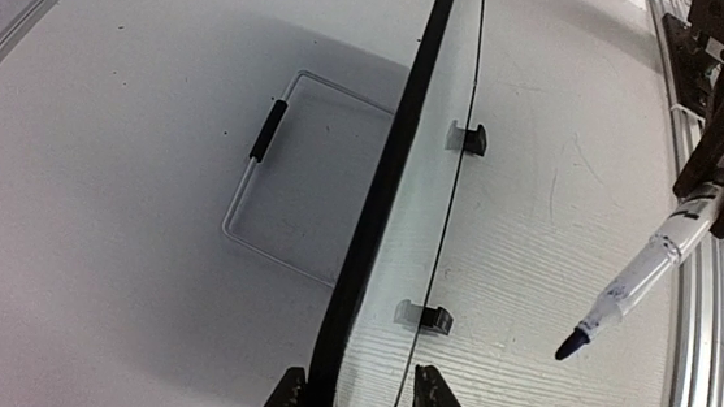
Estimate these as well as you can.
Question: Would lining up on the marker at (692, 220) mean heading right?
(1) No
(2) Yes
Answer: 2

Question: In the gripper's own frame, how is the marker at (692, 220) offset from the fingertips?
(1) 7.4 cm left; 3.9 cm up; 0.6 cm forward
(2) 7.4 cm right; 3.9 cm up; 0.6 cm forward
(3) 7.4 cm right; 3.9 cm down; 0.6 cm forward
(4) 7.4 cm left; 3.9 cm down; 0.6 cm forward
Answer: 2

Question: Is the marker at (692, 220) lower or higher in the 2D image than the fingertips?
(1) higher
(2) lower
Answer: 1

